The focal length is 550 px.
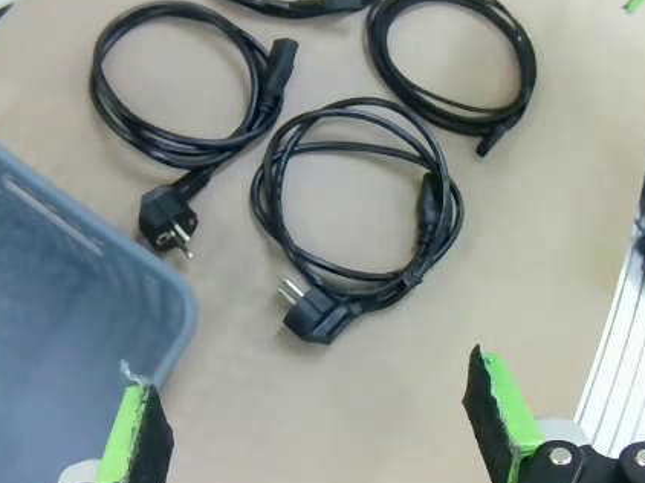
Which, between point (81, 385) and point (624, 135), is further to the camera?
point (624, 135)

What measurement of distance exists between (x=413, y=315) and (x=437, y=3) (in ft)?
1.012

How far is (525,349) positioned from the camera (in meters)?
0.421

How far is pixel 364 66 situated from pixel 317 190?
12.7 cm

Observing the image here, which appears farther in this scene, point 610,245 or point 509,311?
point 610,245

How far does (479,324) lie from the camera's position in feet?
1.373

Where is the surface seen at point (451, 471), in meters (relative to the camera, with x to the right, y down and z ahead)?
(0.096, 0.171, 0.381)

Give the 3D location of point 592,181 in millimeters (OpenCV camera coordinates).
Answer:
(257, -58, 486)

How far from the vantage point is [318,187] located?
42.2 cm

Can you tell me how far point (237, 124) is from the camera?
42.3 cm

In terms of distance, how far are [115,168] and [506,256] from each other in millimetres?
317

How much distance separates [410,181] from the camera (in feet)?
1.445

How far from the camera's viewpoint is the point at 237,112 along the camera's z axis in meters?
0.425

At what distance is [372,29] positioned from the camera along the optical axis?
0.466m

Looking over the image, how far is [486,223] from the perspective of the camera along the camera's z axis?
0.445m

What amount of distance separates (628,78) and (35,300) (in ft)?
2.040

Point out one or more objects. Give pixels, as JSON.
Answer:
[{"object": "plugged cable", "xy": [430, 208]}]

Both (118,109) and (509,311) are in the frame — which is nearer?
(118,109)
